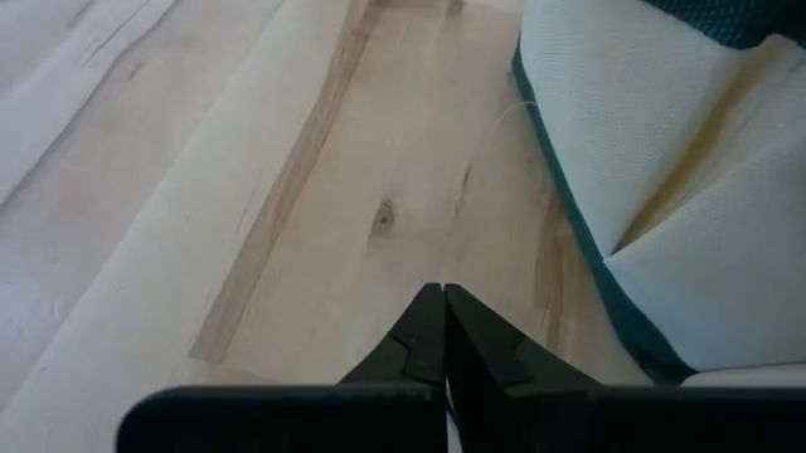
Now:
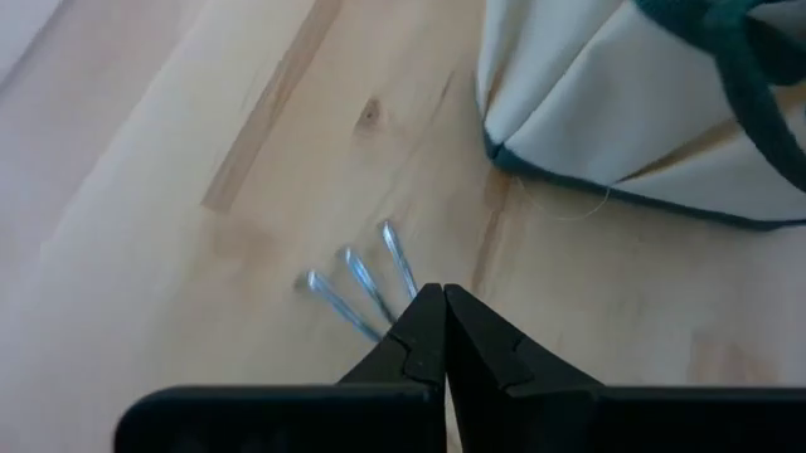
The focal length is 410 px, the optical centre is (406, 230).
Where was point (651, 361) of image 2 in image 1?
out of view
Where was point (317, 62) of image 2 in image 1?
[320, 169]
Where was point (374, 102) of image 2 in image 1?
[387, 203]
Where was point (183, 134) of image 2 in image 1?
[170, 268]
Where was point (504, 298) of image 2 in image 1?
hidden
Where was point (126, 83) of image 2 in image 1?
[109, 220]
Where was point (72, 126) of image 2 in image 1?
[43, 277]
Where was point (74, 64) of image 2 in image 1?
[54, 207]
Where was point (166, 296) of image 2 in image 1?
out of view
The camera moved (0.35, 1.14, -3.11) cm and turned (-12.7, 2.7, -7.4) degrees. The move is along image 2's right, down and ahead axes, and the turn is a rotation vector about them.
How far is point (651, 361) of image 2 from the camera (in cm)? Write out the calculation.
Same point in image 1: out of view, so can't triangulate
Estimated depth ≈ 17.5 cm
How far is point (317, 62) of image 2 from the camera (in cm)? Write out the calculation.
Same point in image 1: (320, 169)
Lens distortion: small
With the camera's turn undone = (320, 169) rotated by (12.7, -2.7, 7.4) degrees = (309, 57)
Shift in x = 309 − 317 = -8 px, too small to triangulate
Estimated depth ≈ 19.1 cm
